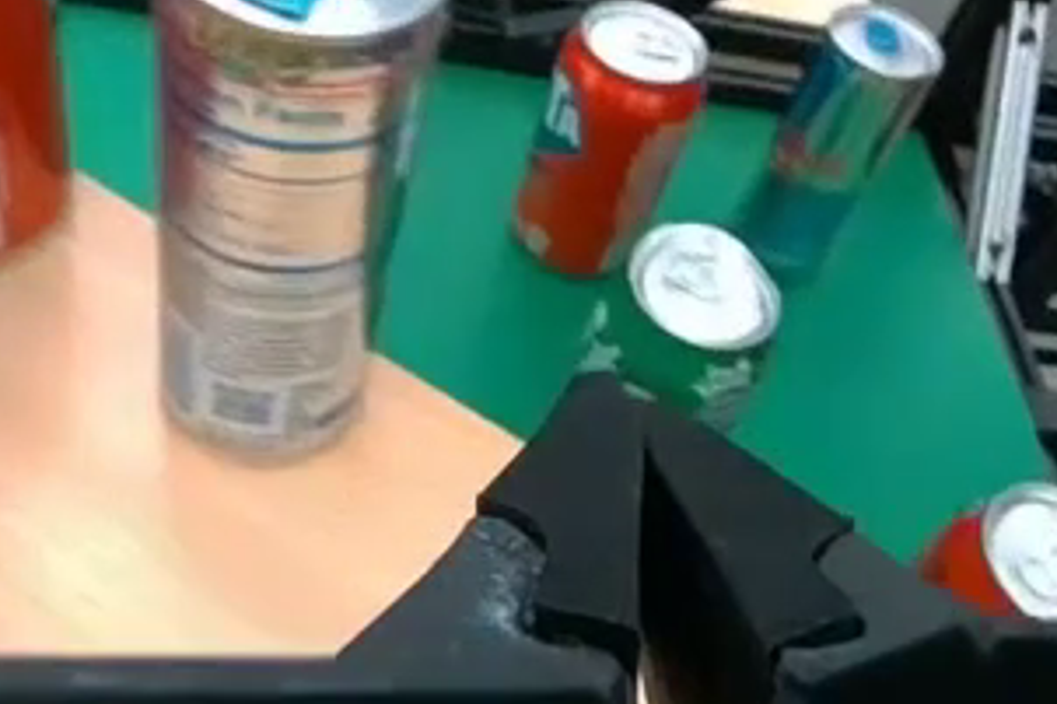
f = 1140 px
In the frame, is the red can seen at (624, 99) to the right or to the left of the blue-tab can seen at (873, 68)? Left.
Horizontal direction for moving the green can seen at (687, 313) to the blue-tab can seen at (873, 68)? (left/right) Right.
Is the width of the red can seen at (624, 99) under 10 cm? Yes.
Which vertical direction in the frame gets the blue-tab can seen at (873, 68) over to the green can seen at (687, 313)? Down.
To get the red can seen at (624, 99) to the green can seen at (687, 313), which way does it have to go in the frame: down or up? Down.
